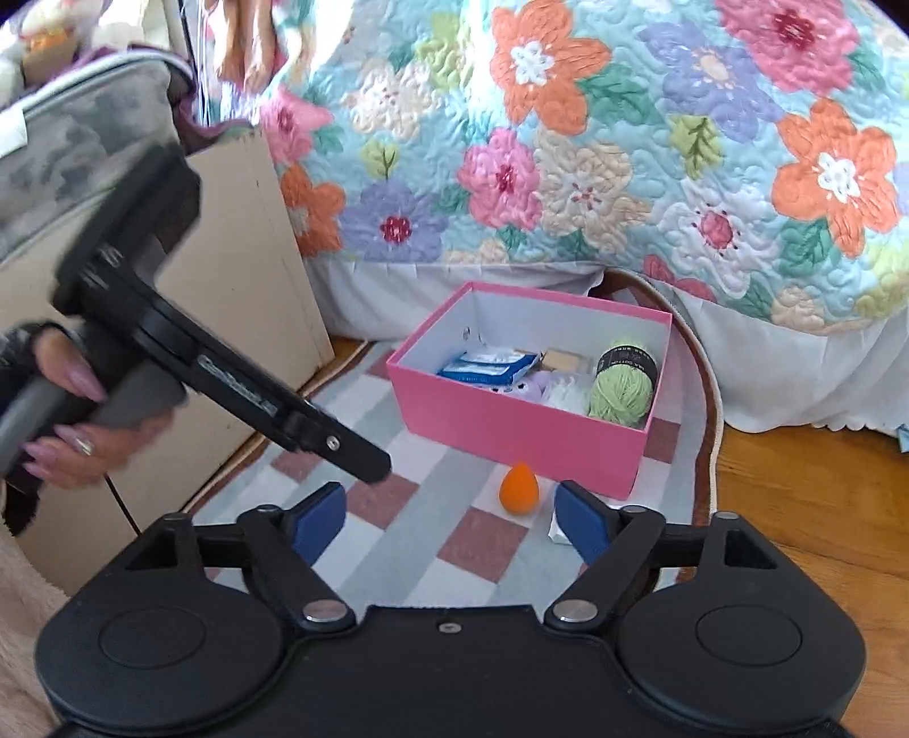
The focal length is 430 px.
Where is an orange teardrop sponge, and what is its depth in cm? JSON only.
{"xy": [518, 493], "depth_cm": 39.3}
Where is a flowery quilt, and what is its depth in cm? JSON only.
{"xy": [724, 150], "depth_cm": 27.8}
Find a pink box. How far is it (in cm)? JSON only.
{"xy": [503, 429], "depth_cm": 42.0}
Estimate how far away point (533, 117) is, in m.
0.398
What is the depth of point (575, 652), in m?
0.049
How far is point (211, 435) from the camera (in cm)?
50.5
